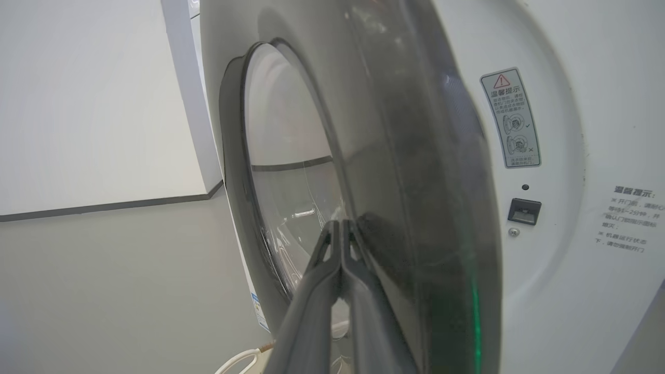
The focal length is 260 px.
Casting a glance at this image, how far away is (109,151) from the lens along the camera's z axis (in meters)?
1.366

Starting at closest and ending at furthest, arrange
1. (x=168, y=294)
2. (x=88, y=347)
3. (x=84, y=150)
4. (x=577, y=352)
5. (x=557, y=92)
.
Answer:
(x=557, y=92), (x=577, y=352), (x=88, y=347), (x=168, y=294), (x=84, y=150)

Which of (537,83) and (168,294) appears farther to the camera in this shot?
(168,294)

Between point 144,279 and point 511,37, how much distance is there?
1.109m

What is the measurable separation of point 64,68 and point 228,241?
1.182 meters

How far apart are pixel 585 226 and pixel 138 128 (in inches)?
68.58

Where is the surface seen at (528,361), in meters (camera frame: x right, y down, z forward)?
(0.174, 0.155, 0.216)

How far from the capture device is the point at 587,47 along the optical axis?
14.2 cm

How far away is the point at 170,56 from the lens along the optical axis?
1.268m

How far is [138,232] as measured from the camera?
117.7 centimetres

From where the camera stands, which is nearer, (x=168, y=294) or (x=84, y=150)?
(x=168, y=294)

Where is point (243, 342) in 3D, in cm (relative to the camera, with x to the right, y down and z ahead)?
(-21.6, 37.8, 60.8)

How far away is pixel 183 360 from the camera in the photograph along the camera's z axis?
568 millimetres

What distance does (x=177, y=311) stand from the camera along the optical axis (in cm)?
70.7

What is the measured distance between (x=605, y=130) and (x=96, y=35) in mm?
1828

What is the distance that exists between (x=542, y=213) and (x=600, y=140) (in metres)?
0.066

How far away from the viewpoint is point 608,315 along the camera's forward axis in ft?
0.560

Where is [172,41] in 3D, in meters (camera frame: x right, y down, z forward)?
(-0.830, -0.758, 1.275)

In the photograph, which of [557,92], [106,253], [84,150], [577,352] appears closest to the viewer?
[557,92]

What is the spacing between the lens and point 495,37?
0.174 meters

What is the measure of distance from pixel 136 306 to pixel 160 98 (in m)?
1.065

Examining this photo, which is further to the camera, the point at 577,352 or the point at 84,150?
the point at 84,150

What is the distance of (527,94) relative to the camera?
175mm
